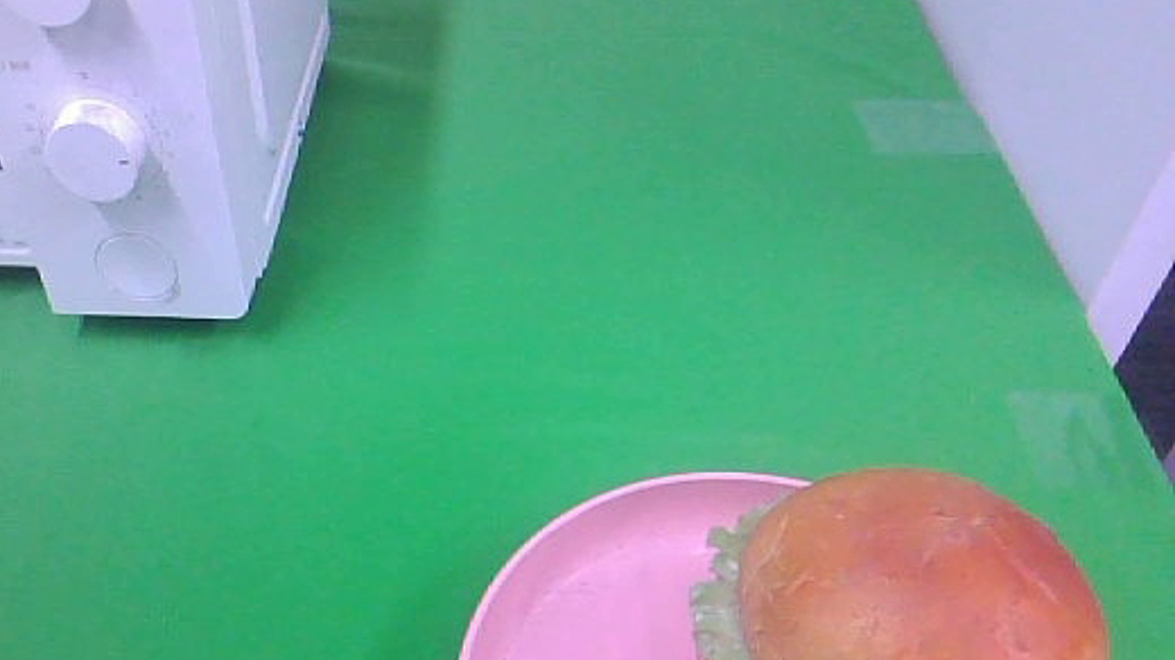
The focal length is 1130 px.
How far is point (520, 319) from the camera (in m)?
0.529
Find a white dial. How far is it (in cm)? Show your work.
Pixel: (98, 141)
Edge pixels: (74, 193), (118, 107)
Size in pixels = √((118 - 74)² + (193 - 107)²) = 97 px
Actual size ≈ 3.8 cm
Depth = focal length · actual size / size in pixels = 1130 · 3.8 / 97 = 44.3 cm
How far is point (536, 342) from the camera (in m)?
0.518
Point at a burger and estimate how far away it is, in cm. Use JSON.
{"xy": [895, 604], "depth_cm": 30.3}
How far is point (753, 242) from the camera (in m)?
0.563
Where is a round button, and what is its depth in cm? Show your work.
Pixel: (132, 261)
Edge pixels: (98, 266), (175, 266)
Size in pixels = 175 - 98 = 77 px
Actual size ≈ 3.3 cm
Depth = focal length · actual size / size in pixels = 1130 · 3.3 / 77 = 48.4 cm
